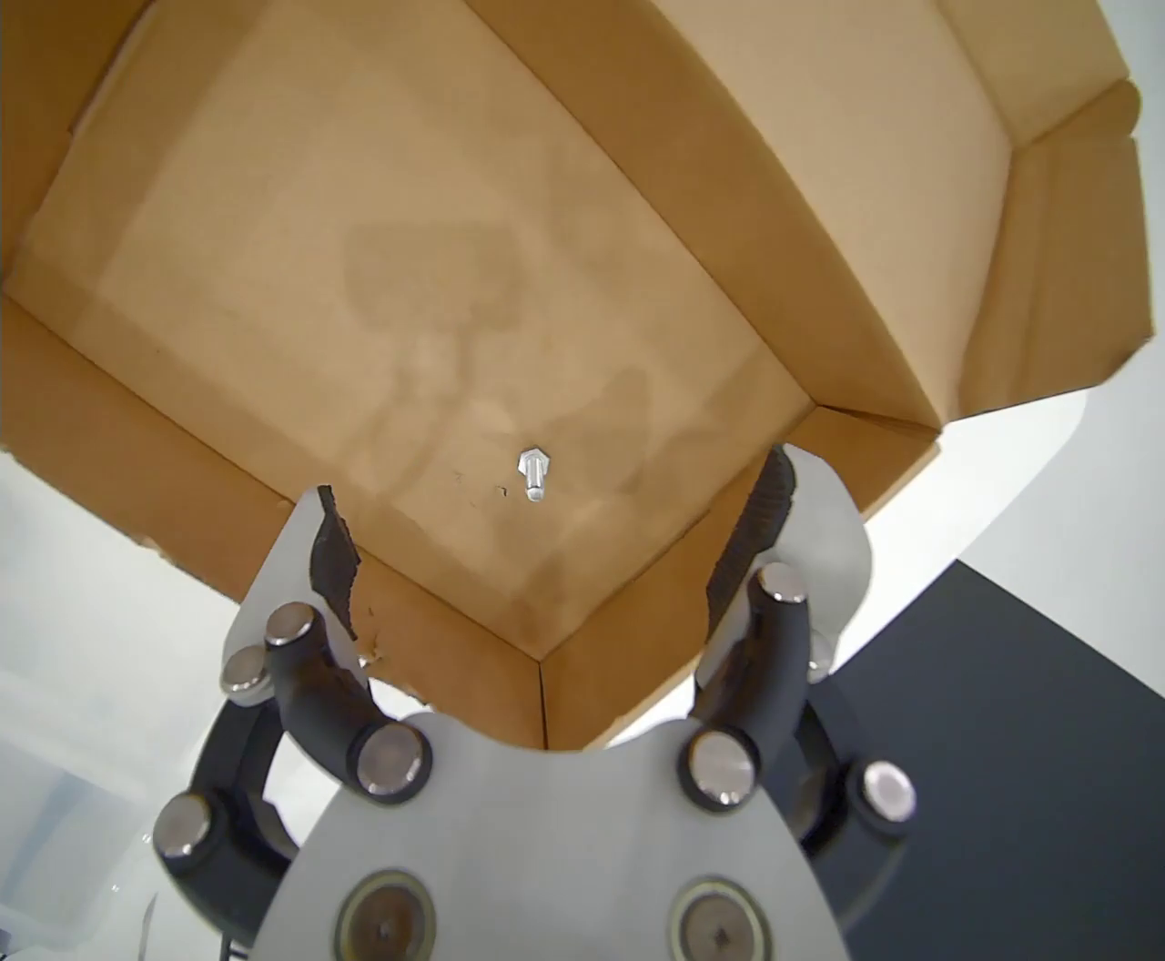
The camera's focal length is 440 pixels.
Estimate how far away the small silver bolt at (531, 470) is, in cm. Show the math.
True size ≈ 2.4 cm
Edge pixels: (527, 498), (536, 448)
Apparent size = sqrt((536 - 527)^2 + (498 - 448)^2) = 51 px
Depth = focal length * true size / apparent size = 440 * 2.4 / 51 = 20.7 cm
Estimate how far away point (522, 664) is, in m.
0.235
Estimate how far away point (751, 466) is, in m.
0.216
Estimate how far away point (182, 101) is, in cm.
14.6
